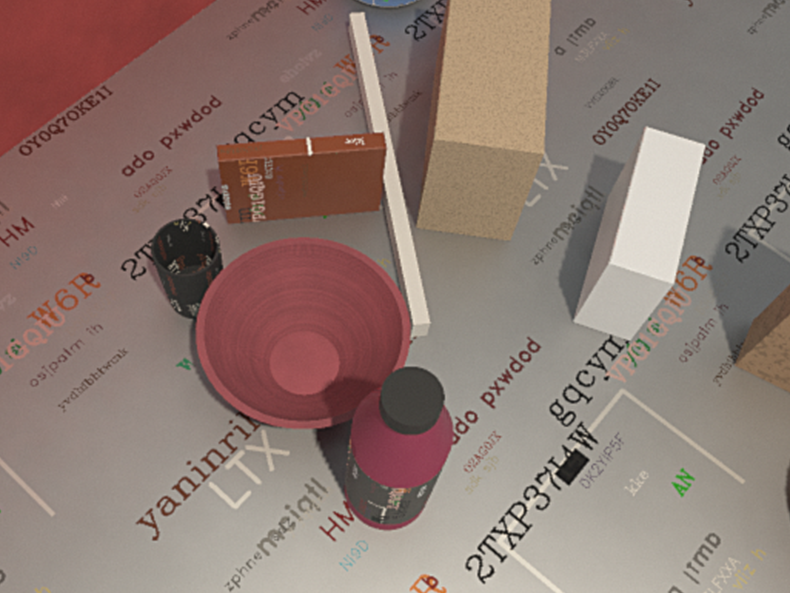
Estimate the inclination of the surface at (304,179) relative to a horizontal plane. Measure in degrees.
90 deg
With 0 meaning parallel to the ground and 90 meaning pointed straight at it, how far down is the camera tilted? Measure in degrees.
61 deg
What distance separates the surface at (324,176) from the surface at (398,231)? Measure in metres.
0.06 m
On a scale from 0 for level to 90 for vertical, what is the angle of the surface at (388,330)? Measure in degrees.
57 deg
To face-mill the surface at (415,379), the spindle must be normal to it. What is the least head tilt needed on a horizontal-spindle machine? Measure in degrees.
90 deg
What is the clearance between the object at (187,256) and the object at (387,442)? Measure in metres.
0.14 m
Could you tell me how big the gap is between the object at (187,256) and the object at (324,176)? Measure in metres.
0.04 m
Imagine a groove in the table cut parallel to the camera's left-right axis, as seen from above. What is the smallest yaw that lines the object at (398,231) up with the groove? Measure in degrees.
80 deg
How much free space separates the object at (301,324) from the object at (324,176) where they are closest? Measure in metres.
0.05 m
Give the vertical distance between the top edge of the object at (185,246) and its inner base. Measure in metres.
0.05 m
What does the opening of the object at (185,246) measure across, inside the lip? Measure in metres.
0.04 m
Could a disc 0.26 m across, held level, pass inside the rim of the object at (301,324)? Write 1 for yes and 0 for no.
0
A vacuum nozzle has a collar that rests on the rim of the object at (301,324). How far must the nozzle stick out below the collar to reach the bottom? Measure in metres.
0.05 m
